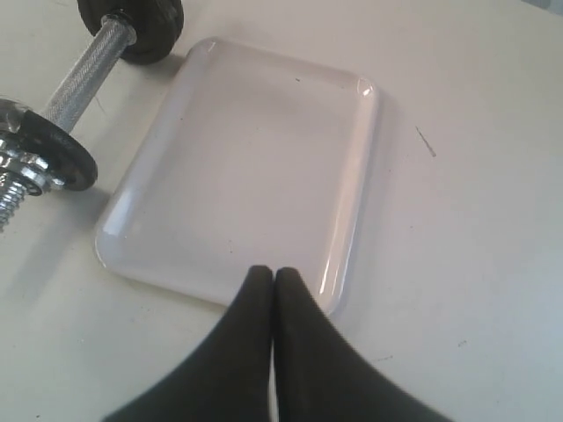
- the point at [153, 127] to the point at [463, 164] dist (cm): 30.3
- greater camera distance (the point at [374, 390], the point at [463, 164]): point at [463, 164]
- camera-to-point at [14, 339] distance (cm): 32.2
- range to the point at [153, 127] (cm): 42.1
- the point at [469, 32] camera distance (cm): 52.5
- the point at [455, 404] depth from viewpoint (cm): 31.7
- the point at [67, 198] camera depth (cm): 38.2
